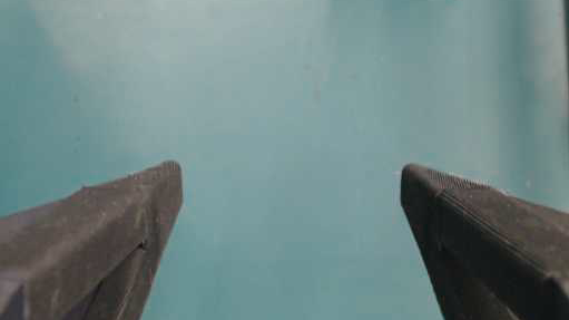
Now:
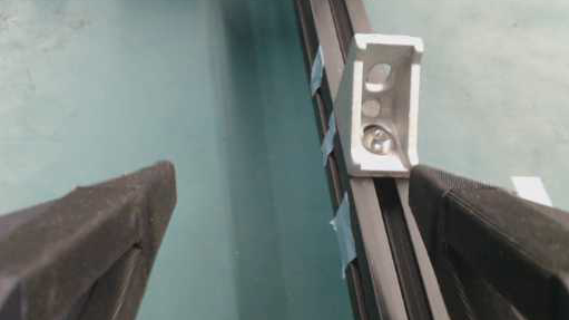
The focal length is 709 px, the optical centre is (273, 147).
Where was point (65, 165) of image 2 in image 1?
[441, 27]
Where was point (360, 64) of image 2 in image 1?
out of view
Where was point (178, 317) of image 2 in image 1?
[529, 154]
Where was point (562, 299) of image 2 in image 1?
on the gripper
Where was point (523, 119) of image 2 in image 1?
out of view
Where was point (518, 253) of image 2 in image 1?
on the gripper
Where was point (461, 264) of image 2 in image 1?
on the gripper
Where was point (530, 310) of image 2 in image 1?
on the gripper
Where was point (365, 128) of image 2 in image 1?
out of view
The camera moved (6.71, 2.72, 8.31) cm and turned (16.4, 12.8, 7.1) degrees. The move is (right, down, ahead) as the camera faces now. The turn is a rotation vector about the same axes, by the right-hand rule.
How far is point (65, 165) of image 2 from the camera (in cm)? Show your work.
In image 1: (441, 27)
Lens distortion: small
Corrected for the turn = (441, 27) rotated by (-16.4, -12.8, -7.1) degrees = (275, 223)
Shift in x = 275 − 65 = 210 px
Pixels from centre = 275 − 273 = 2 px
Depth = (focal length × move right − pixels from centre × move ahead) / shift = (709 × 6.71 − 2 × 8.31) / 210 = (4757.39 − 16.62) / 210 = 4740.77 / 210 = 22.6 cm
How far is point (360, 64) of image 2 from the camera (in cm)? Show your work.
In image 1: out of view, so can't triangulate
Estimated depth ≈ 19.1 cm
